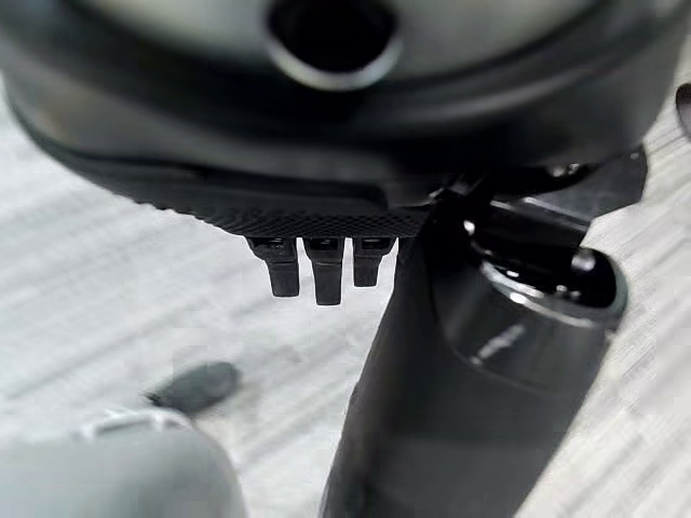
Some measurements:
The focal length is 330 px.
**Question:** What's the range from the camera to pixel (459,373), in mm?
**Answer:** Approximately 64 mm.

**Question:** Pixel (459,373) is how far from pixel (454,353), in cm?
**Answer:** Approximately 0.4 cm.

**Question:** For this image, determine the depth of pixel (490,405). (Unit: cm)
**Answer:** Approximately 6.4 cm.

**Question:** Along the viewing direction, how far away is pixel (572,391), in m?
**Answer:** Approximately 0.063 m.

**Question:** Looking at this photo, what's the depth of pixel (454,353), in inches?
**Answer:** Approximately 2.5 in.

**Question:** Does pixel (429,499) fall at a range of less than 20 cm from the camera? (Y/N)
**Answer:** Y.

